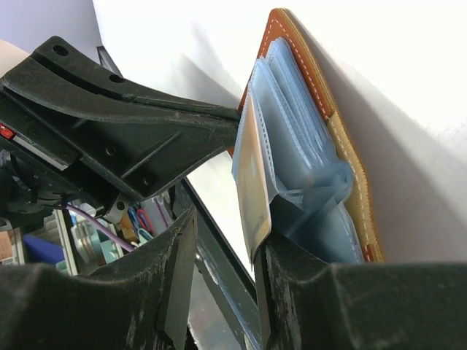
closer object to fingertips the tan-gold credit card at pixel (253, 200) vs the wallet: The tan-gold credit card
